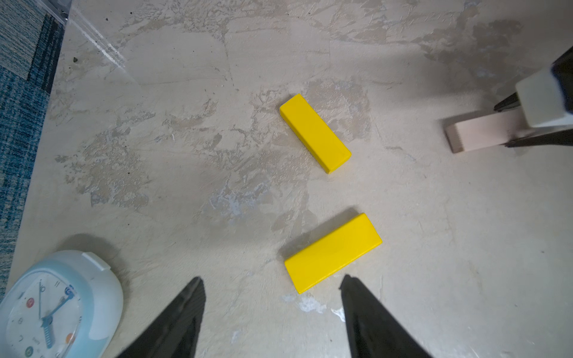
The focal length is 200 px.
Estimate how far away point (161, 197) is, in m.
0.233
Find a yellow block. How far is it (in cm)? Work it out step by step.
Position in the image: (355, 237)
Edges: (291, 278), (373, 227)
Apparent size = sqrt((373 - 291)**2 + (278 - 227)**2) = 97 px
Real size ~ 9.0 cm
Distance = focal length * real size / apparent size = 200 * 9.0 / 97 = 18.6 cm
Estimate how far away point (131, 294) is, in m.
0.207
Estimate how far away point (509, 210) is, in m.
0.199
